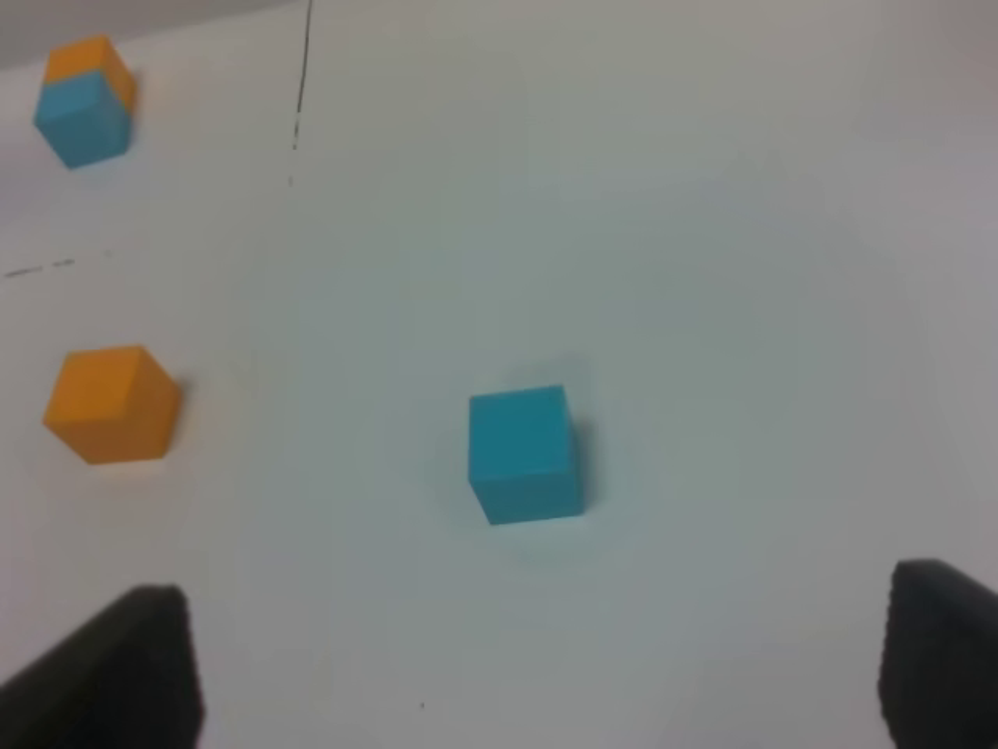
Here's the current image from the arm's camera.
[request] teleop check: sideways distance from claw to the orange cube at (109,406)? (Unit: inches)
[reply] 6.7 in to the left
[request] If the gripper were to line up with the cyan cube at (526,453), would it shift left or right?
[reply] right
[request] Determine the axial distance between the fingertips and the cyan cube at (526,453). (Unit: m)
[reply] 0.232 m
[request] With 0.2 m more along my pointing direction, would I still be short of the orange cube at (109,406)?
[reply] yes
